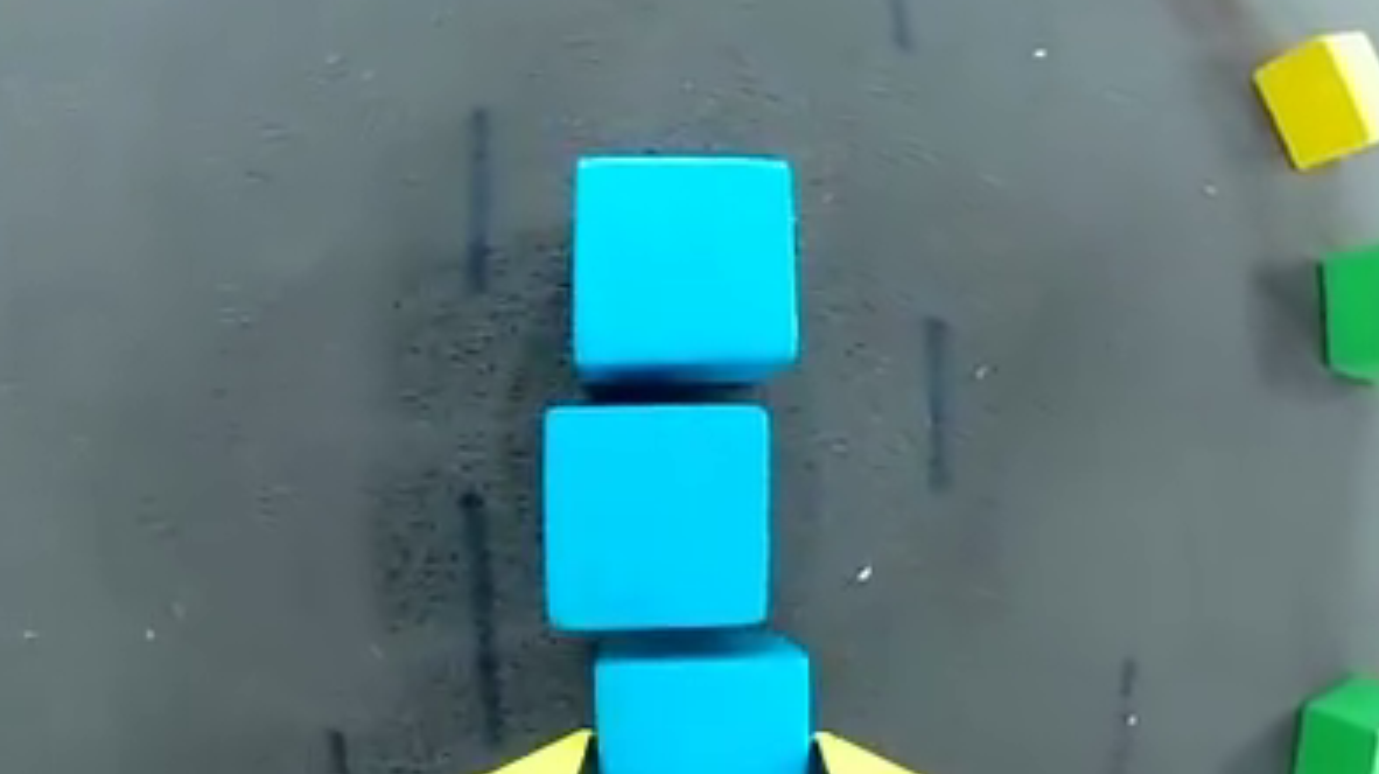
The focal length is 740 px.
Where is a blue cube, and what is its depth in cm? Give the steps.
Position in the image: (687, 292)
Endpoints: (575, 271), (796, 271)
Span in pixels = 796 - 575 = 221 px
Physical span ~ 3.0 cm
Depth = focal length * physical span / span in pixels = 740 * 3.0 / 221 = 10.0 cm
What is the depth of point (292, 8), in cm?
11.9
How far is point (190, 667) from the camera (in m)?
0.119
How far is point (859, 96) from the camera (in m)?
0.130
